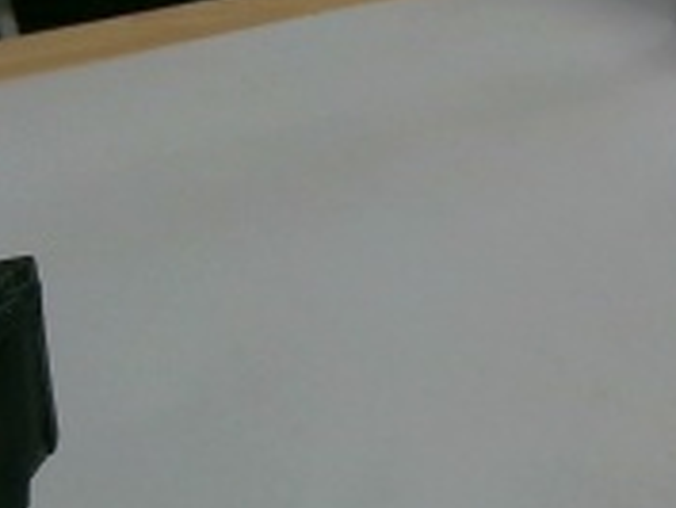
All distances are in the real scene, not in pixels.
As the crow flies, the point at (326, 368) to the point at (391, 112) is 0.168 meters.
Between the point at (326, 368) and the point at (108, 63), the one more in the foreground is the point at (326, 368).
The point at (506, 273) lies at a distance from the point at (315, 467) of about 0.109 meters.
Looking through the camera, the point at (632, 269) is about 0.299 meters away.
Relative to the camera, the point at (391, 112) sits at a depth of 0.390 meters.
The direct distance between the point at (632, 269) and the point at (108, 63) works out to 0.279 meters.
Out of the point at (506, 273) and the point at (315, 467), the one further from the camera is the point at (506, 273).
The point at (223, 204) sits 0.330 meters from the camera.
